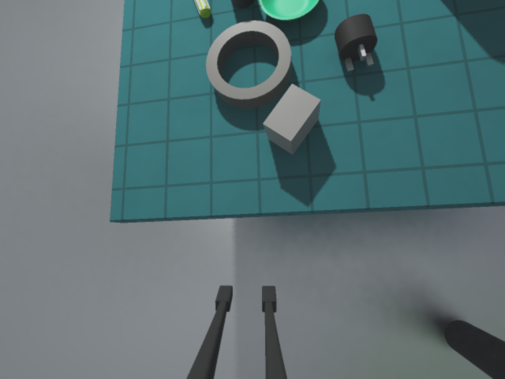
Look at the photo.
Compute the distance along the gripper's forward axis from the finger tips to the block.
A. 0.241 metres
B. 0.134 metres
B
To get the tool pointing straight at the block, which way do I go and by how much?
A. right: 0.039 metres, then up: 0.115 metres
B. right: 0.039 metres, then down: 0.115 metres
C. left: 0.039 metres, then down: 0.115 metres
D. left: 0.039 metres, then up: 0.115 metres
A
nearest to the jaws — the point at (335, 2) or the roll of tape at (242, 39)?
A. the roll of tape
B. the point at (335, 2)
A
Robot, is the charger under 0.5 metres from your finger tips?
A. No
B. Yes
B
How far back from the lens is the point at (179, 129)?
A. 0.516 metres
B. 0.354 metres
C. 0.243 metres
B
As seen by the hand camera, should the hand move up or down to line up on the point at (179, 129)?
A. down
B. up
B
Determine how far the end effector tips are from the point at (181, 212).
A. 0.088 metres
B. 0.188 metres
B
